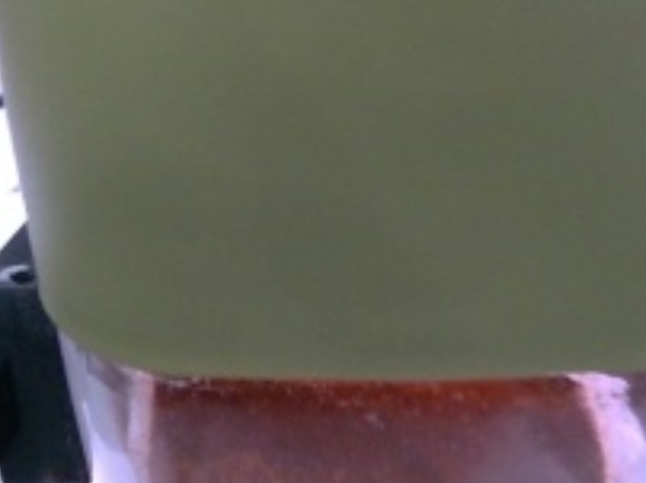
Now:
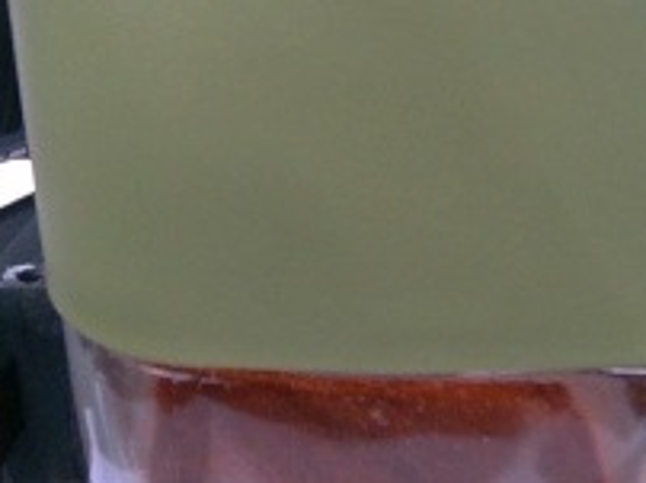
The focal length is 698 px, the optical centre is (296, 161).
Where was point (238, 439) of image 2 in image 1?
moved
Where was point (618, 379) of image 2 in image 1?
moved
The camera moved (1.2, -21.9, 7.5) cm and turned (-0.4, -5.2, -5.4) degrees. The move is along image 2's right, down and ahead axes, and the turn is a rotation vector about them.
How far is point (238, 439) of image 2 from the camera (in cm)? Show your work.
Match in image 1: it moved, so can't triangulate
Depth: about 6.2 cm
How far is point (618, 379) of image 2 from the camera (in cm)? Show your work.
Match in image 1: it moved, so can't triangulate
Depth: about 5.9 cm
